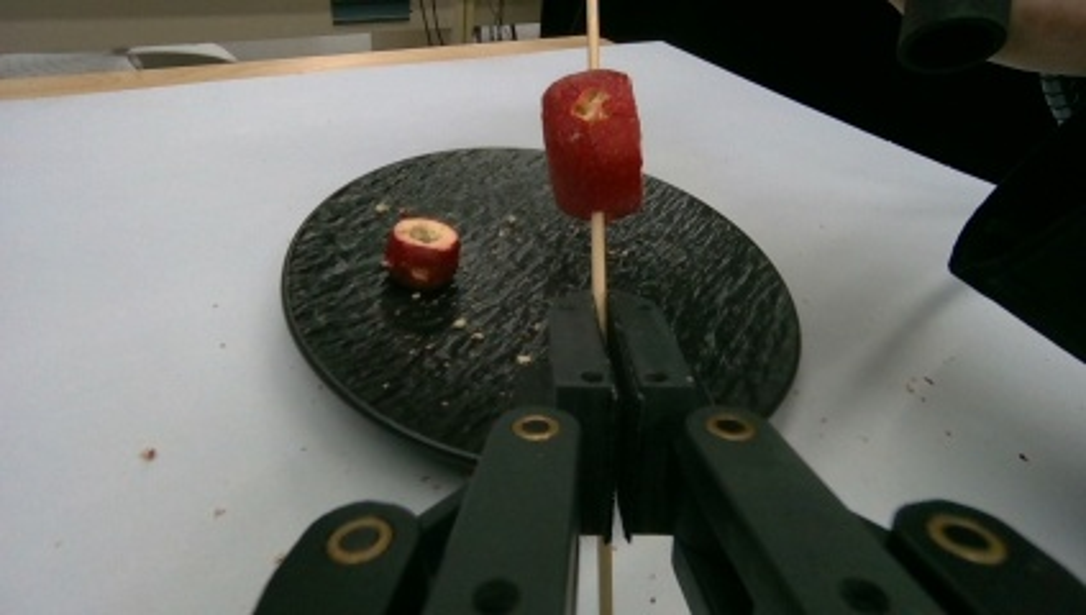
The camera is separated from the red fruit chunk at column 423, row 239 by 0.227 meters.
Edge to edge, the red fruit chunk at column 423, row 239 spans 0.028 meters.
